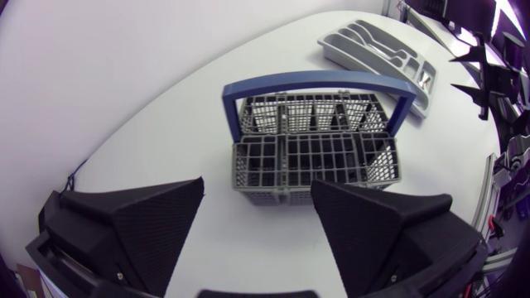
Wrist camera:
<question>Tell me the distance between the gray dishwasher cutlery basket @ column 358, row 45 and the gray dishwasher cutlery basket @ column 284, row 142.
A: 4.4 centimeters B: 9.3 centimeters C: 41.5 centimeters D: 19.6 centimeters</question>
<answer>C: 41.5 centimeters</answer>
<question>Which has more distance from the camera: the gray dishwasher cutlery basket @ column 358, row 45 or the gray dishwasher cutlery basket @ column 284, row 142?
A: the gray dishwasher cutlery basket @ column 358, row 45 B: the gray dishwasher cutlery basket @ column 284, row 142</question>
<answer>A: the gray dishwasher cutlery basket @ column 358, row 45</answer>
